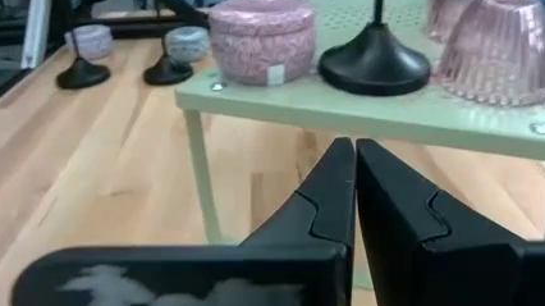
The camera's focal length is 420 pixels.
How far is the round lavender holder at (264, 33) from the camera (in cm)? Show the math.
Real span ≈ 5.7 cm
Opposite edges: (211, 40), (314, 40)
Span in the image = 314 - 211 = 103 px
Distance from the camera = focal length · real span / span in the image = 420 · 5.7 / 103 = 23.2 cm
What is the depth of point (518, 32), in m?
0.214
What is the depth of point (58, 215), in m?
0.338
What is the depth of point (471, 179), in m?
0.377
